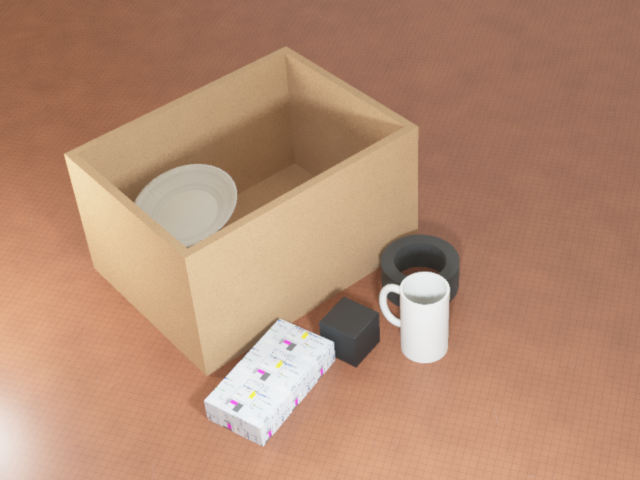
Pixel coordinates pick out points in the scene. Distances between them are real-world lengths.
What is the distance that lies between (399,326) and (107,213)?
43.4 centimetres

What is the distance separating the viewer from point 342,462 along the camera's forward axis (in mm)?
1410

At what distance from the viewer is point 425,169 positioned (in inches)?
72.77

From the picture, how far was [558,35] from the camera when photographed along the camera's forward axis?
213.5 cm

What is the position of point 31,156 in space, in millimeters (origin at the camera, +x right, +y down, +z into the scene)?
(-503, -146, 1940)

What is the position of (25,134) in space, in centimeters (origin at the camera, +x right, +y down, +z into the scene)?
(-52.7, -18.9, 199.1)

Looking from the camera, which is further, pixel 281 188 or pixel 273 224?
pixel 281 188

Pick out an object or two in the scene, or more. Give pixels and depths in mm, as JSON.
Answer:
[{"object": "box", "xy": [270, 382], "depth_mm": 1467}, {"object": "plate", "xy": [190, 201], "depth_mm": 1641}]

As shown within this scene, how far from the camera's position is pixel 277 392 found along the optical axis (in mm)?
1453

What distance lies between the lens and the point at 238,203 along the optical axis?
180.5 cm

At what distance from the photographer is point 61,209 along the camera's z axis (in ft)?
5.988

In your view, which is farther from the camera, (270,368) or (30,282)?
(30,282)

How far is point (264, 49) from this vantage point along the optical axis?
215.9 centimetres

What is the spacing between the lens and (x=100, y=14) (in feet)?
7.538

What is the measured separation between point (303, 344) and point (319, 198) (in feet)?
0.655

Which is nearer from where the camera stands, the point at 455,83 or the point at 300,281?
the point at 300,281

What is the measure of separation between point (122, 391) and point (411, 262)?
465 mm

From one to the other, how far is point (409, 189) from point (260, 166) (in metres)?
0.306
